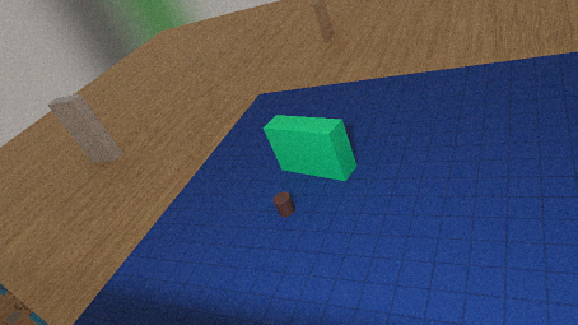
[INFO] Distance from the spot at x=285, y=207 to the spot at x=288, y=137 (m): 0.15 meters
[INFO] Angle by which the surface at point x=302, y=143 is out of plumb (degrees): 0 deg
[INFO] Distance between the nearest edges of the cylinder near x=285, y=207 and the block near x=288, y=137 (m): 0.09 meters
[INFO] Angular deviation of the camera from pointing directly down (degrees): 58 deg
